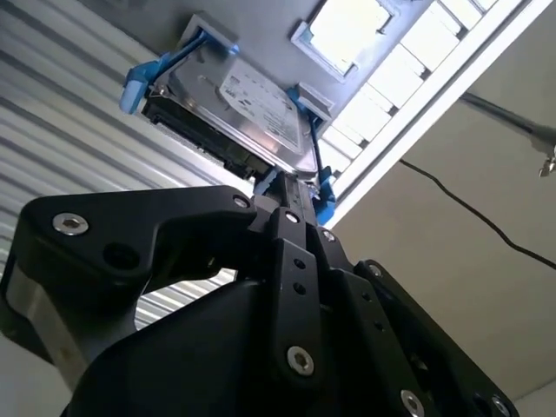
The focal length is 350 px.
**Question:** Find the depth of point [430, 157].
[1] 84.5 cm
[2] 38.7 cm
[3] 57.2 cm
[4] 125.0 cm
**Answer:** 4

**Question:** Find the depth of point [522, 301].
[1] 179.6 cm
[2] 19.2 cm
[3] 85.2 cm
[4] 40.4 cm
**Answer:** 1

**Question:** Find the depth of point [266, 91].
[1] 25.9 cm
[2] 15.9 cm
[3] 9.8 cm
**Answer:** 1

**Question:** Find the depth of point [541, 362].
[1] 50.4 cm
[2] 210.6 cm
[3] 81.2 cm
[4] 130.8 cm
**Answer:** 2

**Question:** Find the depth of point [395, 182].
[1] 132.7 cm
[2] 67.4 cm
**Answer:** 1

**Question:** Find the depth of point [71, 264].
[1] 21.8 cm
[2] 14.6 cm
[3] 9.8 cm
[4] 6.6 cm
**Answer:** 4

